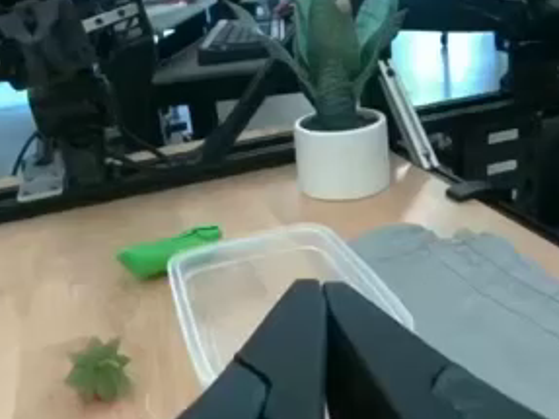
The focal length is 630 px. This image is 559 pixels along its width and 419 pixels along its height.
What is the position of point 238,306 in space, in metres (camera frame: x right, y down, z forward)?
(-0.031, 0.074, 0.479)

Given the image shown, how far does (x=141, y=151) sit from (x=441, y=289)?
1.698ft

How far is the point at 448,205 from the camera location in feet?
1.999

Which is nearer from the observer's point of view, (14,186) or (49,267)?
(49,267)

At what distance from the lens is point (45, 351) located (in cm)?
45.6

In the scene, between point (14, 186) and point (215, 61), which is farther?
point (215, 61)

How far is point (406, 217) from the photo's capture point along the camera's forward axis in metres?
0.596

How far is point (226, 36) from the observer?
120.5 centimetres

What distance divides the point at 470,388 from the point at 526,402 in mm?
289

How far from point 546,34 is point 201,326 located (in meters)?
0.629

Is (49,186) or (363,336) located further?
(49,186)

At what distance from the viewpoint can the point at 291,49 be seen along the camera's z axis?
2.328ft

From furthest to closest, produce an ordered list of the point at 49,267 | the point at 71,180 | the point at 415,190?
the point at 71,180 > the point at 415,190 > the point at 49,267

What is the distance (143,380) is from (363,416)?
35.7cm

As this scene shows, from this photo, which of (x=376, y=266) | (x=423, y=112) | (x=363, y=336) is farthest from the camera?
(x=423, y=112)

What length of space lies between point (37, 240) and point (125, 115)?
416 millimetres

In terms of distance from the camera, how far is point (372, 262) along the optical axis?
1.591ft

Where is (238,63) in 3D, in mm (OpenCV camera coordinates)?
(-71, -251, 1082)

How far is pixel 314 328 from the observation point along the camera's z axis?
0.086 metres

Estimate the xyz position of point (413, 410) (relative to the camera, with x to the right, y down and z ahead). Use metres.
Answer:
(0.014, 0.021, 0.065)

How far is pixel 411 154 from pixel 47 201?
42.0 cm

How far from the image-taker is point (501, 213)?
22.89 inches

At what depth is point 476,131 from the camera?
0.837m
